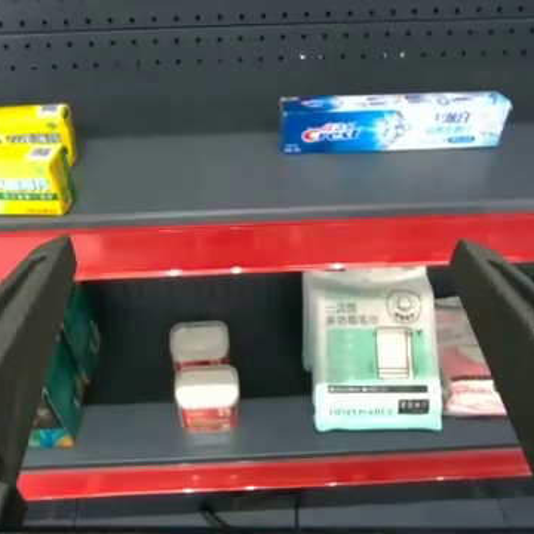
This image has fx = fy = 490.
- Can the hand, opened 1 inch, get around the toothpaste box at (370,123)?
- No
- Give the 3D distance separating the grey shelf board at (202,178) and the toothpaste box at (370,123).
- Around 6 inches
- Give an estimate of the overall length of the toothpaste box at (370,123).
- Around 7 inches
- how far away is the toothpaste box at (370,123) from the camera in this shot
- Around 17 inches
